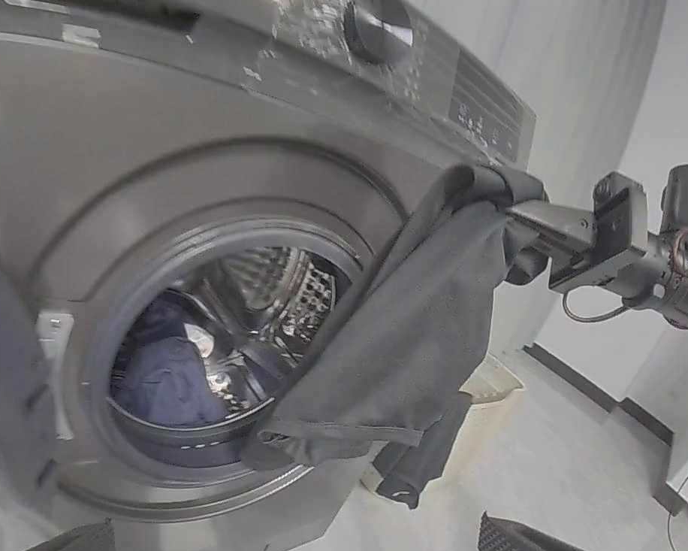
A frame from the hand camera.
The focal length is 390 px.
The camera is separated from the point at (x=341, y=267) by 38 centimetres.
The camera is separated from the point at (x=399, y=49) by 29 centimetres.
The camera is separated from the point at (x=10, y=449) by 17 centimetres.
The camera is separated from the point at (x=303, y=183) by 32 centimetres.
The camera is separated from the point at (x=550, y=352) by 233 centimetres.
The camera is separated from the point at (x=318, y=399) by 27 centimetres.
